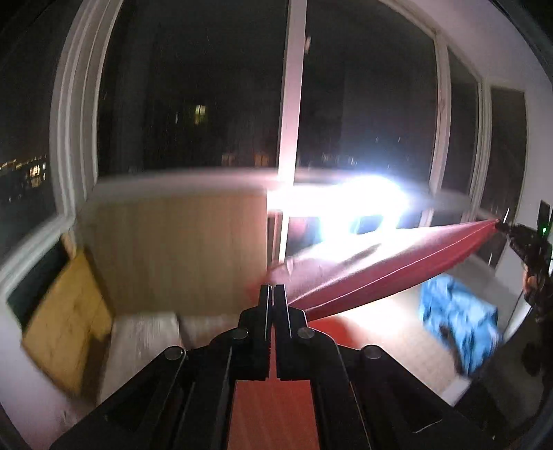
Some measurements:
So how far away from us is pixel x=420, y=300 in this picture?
The camera is 0.769 m from pixel x=420, y=300.
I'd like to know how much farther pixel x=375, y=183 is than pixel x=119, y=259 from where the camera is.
About 0.150 m.
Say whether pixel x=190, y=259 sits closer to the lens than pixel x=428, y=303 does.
yes
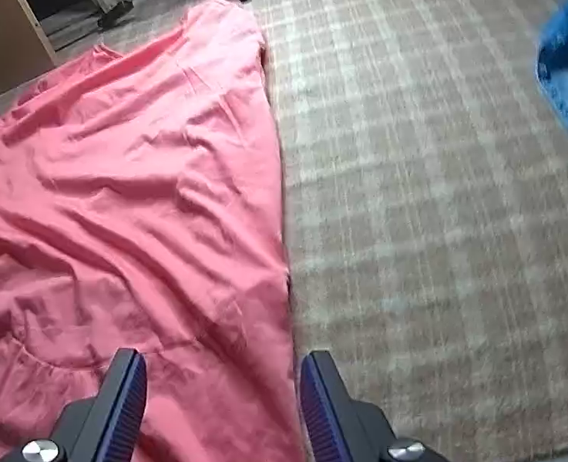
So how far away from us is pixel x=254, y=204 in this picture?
The camera is 0.402 m from pixel x=254, y=204.
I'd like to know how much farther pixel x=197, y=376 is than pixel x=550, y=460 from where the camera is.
About 0.095 m.
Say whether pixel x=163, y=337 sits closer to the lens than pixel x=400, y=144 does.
yes
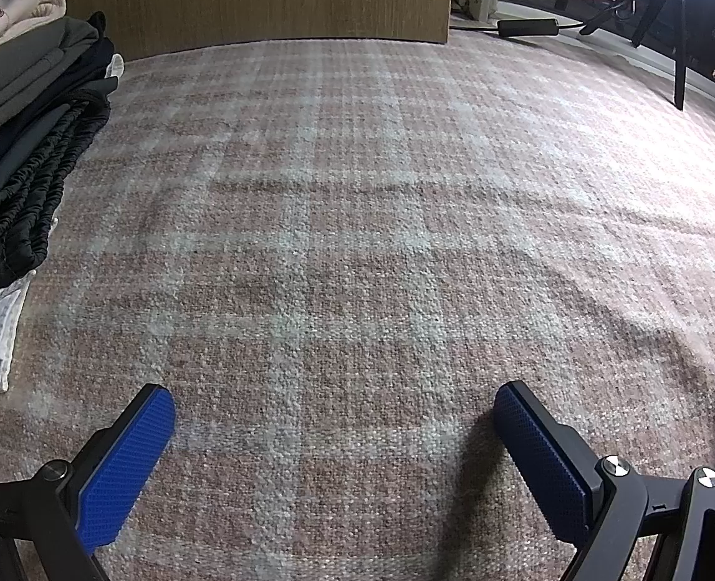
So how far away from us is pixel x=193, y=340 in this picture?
The camera is 0.117 m from pixel x=193, y=340.
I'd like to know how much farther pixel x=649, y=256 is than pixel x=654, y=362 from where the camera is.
About 0.031 m.
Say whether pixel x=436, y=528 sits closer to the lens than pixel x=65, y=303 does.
yes
